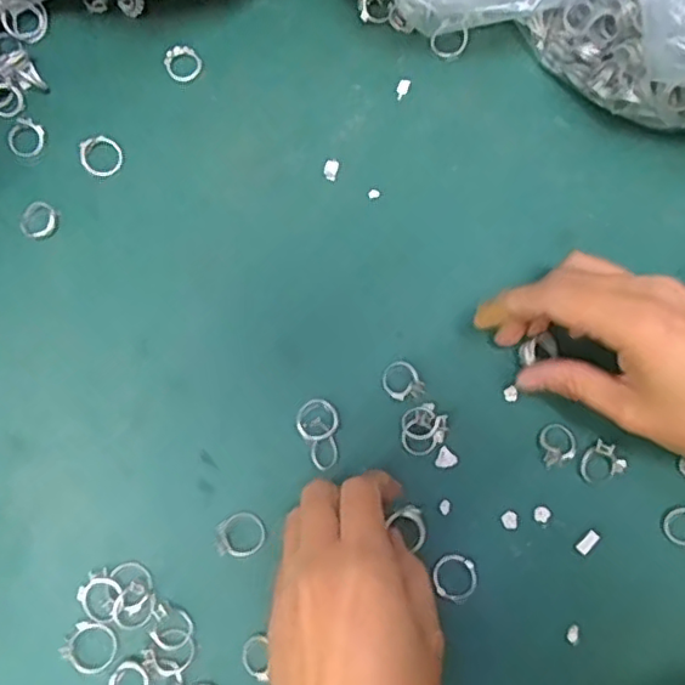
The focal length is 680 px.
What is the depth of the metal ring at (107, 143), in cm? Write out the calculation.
Edges: (79, 157), (124, 157)
Physical size ~ 2.5 cm
Apparent size = 124 - 79 = 45 px
Depth = focal length * physical size / apparent size = 680 * 2.5 / 45 = 37.8 cm
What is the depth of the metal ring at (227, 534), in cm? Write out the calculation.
Edges: (217, 535), (266, 535)
Physical size ~ 2.4 cm
Apparent size = 266 - 217 = 49 px
Depth = focal length * physical size / apparent size = 680 * 2.4 / 49 = 33.3 cm
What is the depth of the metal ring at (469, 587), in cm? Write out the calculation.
Edges: (454, 554), (454, 603)
Physical size ~ 2.3 cm
Apparent size = 603 - 554 = 49 px
Depth = focal length * physical size / apparent size = 680 * 2.3 / 49 = 31.9 cm
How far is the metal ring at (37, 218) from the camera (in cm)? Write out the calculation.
Edges: (20, 220), (59, 220)
Physical size ~ 2.1 cm
Apparent size = 59 - 20 = 39 px
Depth = focal length * physical size / apparent size = 680 * 2.1 / 39 = 36.6 cm
